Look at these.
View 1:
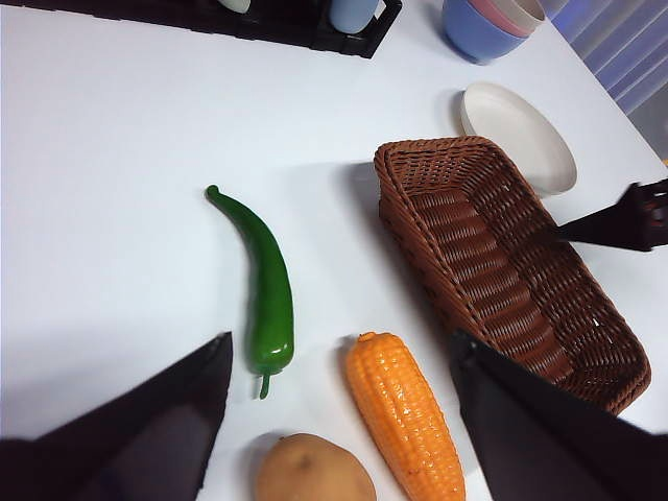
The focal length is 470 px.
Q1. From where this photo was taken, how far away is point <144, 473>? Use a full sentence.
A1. Looking through the camera, point <144, 473> is about 8 centimeters away.

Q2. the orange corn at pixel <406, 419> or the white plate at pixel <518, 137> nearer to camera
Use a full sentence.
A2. When the orange corn at pixel <406, 419> and the white plate at pixel <518, 137> are compared by distance to the camera, the closer is the orange corn.

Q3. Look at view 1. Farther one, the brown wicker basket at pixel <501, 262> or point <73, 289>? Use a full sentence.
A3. In terms of distance to the camera, between the brown wicker basket at pixel <501, 262> and point <73, 289> the larger belongs to the brown wicker basket at pixel <501, 262>.

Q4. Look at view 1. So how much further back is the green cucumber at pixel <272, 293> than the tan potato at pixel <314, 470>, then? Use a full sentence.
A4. The green cucumber at pixel <272, 293> sits deeper in the scene than the tan potato at pixel <314, 470>, by 9 centimeters.

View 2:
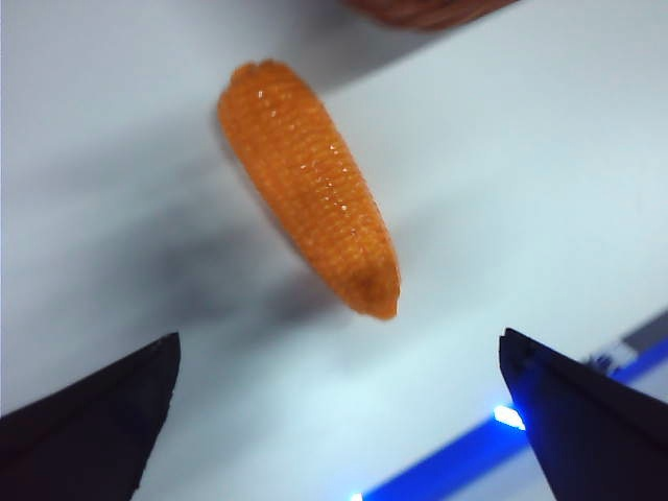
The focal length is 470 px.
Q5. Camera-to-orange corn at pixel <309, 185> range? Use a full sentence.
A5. Measured from the camera, the orange corn at pixel <309, 185> is 21 centimeters away.

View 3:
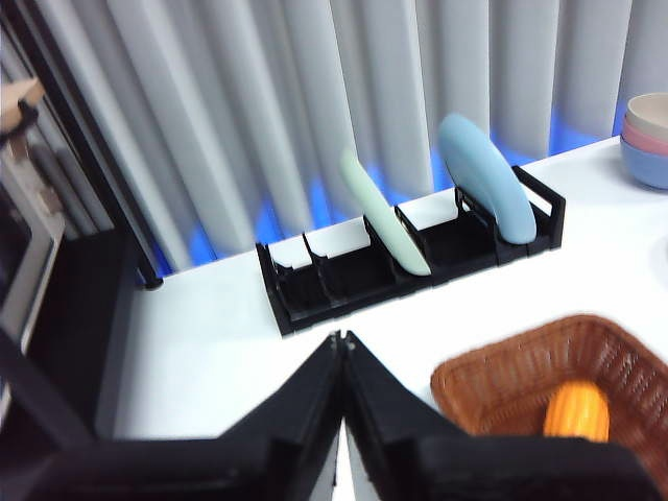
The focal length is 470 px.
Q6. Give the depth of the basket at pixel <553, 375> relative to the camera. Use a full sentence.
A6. From the lens, the basket at pixel <553, 375> is about 49 centimeters away.

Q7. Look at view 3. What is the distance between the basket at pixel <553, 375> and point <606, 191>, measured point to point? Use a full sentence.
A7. A straight line from the basket at pixel <553, 375> to point <606, 191> would be 42 centimeters long.

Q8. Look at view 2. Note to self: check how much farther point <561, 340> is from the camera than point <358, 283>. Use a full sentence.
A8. Depth-wise, point <561, 340> exceeds point <358, 283> by 6 centimeters.

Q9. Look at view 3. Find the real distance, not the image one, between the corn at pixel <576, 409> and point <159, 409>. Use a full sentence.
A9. The corn at pixel <576, 409> and point <159, 409> are 45 centimeters apart.

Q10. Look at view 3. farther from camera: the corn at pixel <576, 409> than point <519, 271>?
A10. nope

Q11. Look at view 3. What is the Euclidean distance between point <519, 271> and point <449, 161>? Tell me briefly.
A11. Straight-line distance, point <519, 271> to point <449, 161>: 18 centimeters.

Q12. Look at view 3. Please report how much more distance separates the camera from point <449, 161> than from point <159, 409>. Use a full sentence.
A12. From the viewpoint, point <449, 161> is farther than point <159, 409> by approximately 10 centimeters.

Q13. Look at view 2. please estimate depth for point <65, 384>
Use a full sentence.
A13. Point <65, 384> appears at a camera distance of 24 centimeters.

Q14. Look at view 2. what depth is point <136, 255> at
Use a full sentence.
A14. The depth of point <136, 255> is 25 centimeters.

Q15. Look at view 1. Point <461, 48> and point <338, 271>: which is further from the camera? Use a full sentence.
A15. Given point <461, 48> and point <338, 271>, the farther one from the lens is point <461, 48>.

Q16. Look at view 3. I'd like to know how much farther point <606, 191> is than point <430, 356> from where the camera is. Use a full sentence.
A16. Relative to the camera, point <606, 191> is deeper than point <430, 356> by 22 centimeters.

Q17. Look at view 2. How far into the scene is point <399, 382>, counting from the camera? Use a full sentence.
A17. Point <399, 382> has a depth from the camera of 26 centimeters.

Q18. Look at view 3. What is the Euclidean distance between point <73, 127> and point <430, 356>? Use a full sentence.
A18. The real-world distance between point <73, 127> and point <430, 356> is approximately 53 centimeters.

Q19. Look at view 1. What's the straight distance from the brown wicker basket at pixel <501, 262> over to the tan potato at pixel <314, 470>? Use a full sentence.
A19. From the brown wicker basket at pixel <501, 262> to the tan potato at pixel <314, 470> it is 33 centimeters.

